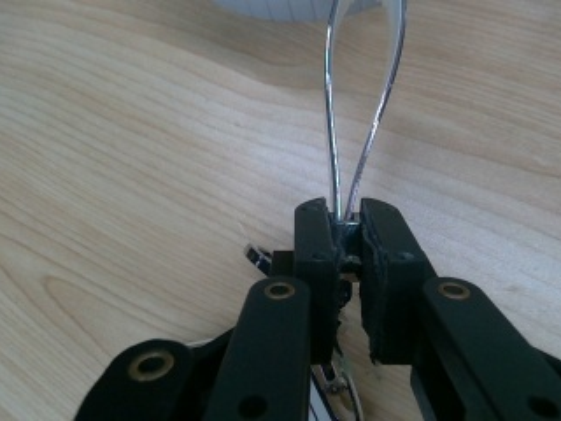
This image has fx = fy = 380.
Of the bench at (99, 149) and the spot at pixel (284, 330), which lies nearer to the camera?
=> spot at pixel (284, 330)
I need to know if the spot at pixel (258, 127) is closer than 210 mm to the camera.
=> yes
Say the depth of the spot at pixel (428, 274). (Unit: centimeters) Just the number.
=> 7.6
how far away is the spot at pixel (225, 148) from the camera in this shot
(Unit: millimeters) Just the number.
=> 162
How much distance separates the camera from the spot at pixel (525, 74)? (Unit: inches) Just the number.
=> 5.5
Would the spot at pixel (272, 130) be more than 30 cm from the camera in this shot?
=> no
